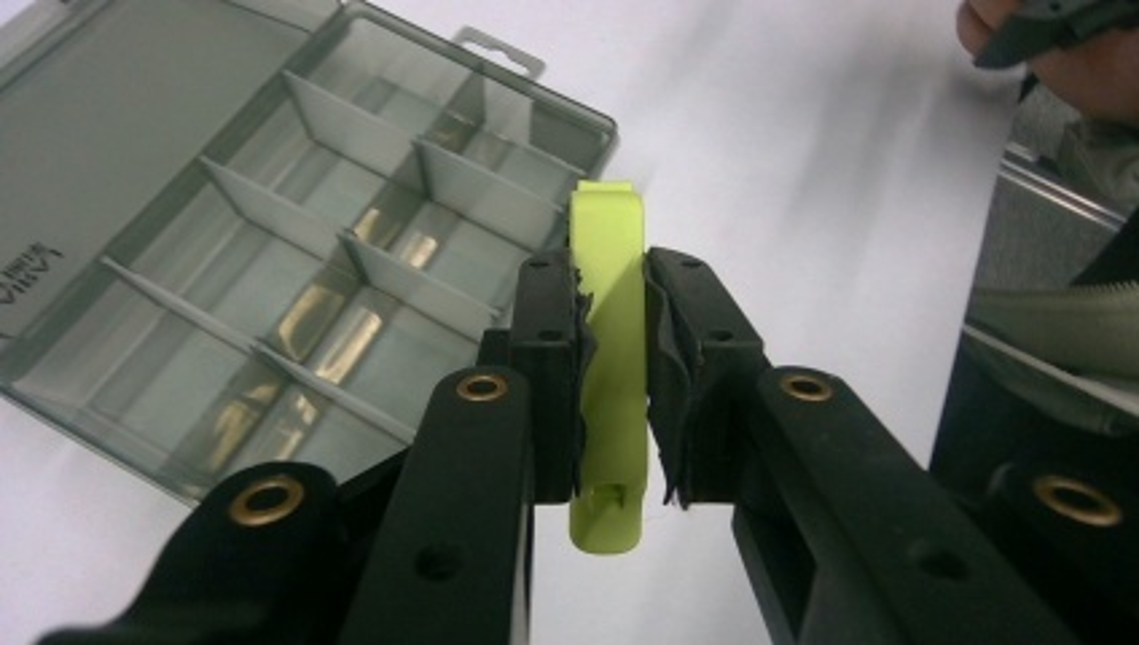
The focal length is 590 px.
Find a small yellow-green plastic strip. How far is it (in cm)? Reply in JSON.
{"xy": [605, 210], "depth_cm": 9.6}
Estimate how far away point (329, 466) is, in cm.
21.7
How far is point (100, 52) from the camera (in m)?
0.272
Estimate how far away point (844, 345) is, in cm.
26.0
